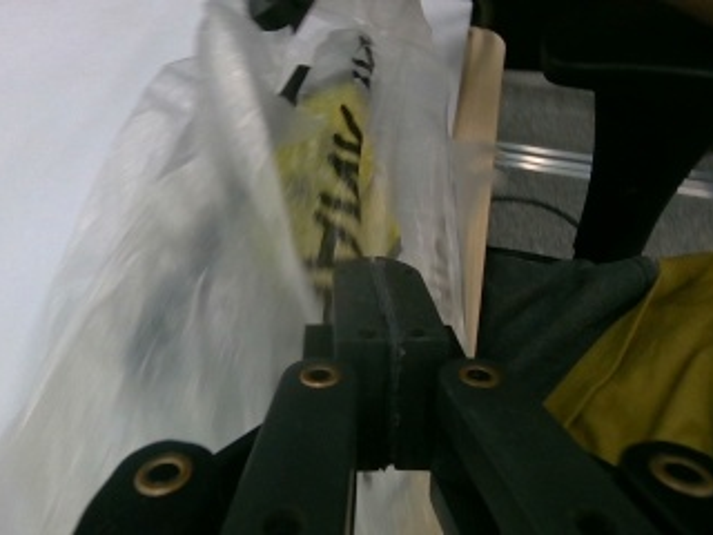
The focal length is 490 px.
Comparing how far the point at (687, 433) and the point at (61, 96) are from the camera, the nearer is the point at (687, 433).
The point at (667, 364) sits 11.7 inches from the camera.
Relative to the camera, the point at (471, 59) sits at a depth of 16.0 inches.
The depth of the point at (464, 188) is 12.7 inches.
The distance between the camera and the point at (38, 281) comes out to 9.6 inches.
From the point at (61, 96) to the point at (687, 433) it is 17.3 inches.
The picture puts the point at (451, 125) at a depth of 13.8 inches.
